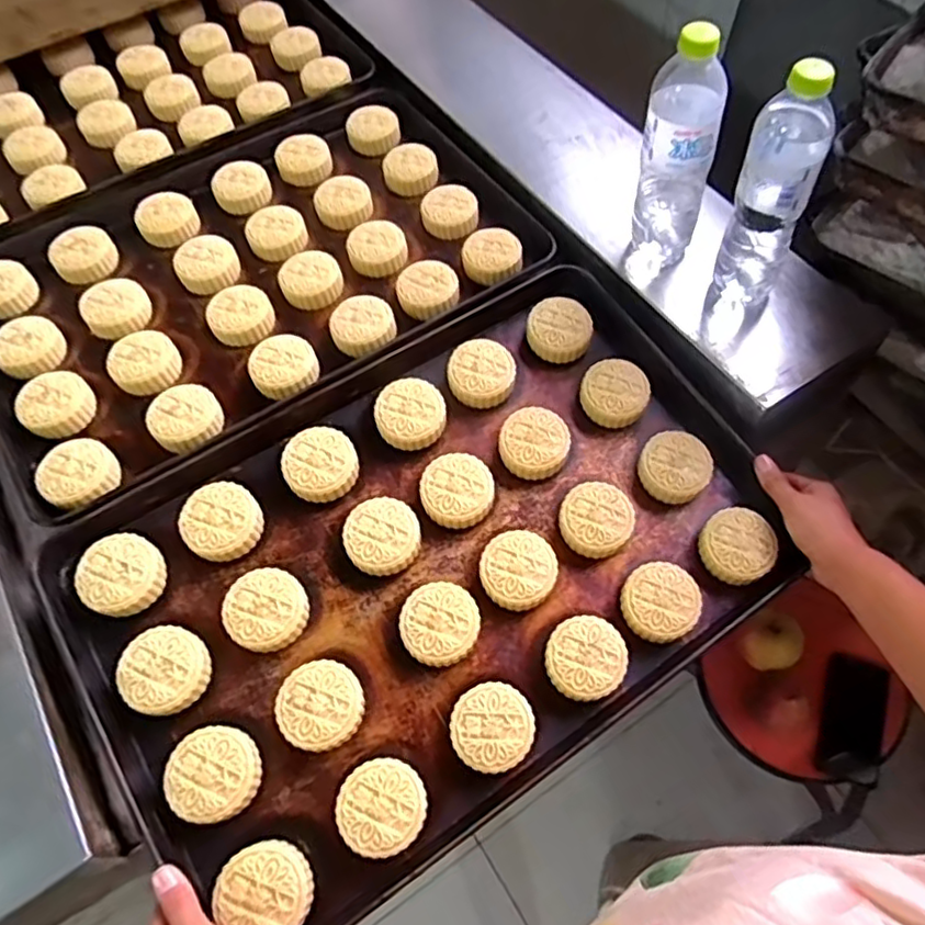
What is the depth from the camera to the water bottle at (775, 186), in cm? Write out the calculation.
Opposite edges: (817, 56), (718, 352)
Physical span across the view: about 28.1 cm
Span in the image = sqrt((817 - 718)^2 + (352 - 56)^2) = 312 px
Focal length: about 690 px
Depth = focal length * physical span / span in the image = 690 * 28.1 / 312 = 62.1 cm
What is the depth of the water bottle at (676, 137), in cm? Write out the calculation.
Opposite edges: (703, 19), (644, 287)
Physical span across the view: about 26.3 cm
Span in the image = sqrt((703 - 644)^2 + (287 - 19)^2) = 274 px
Depth = focal length * physical span / span in the image = 690 * 26.3 / 274 = 66.2 cm
